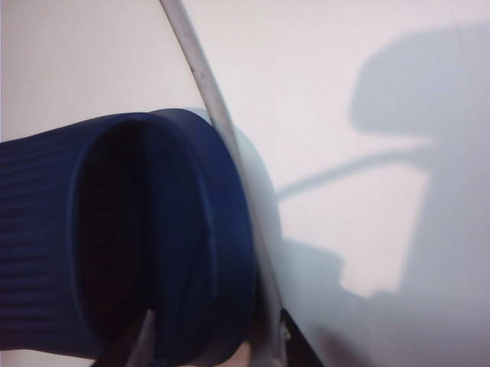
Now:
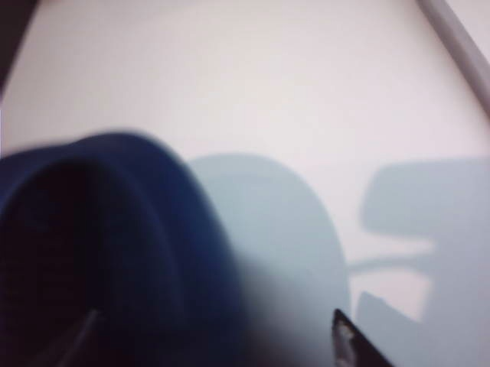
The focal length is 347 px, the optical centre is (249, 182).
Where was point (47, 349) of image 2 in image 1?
on the gripper
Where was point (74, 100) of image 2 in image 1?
out of view
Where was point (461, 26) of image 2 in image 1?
out of view
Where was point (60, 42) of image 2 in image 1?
out of view
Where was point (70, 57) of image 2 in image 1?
out of view
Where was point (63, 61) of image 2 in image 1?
out of view
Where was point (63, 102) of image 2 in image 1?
out of view
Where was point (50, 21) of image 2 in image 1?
out of view
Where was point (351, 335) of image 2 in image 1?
on the gripper
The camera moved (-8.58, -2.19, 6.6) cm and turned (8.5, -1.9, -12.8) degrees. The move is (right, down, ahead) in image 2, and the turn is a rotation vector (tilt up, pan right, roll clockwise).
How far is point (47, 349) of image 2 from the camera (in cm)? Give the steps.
In image 1: it moves with the camera, so can't triangulate
Depth by eye ~ 7.7 cm
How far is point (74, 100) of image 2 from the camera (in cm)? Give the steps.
In image 1: out of view, so can't triangulate
Depth by eye ~ 36.9 cm
